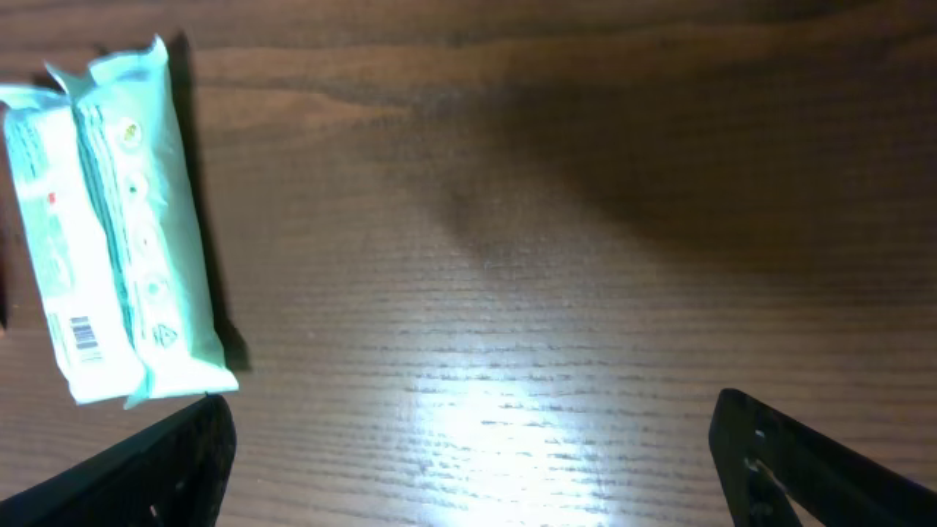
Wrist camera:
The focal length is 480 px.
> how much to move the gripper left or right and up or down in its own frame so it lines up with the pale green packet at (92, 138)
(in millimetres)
Left by 136 mm and up by 41 mm
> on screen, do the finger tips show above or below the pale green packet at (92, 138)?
Below
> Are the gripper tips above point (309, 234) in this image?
No
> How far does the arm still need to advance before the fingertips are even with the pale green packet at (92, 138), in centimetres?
10 cm
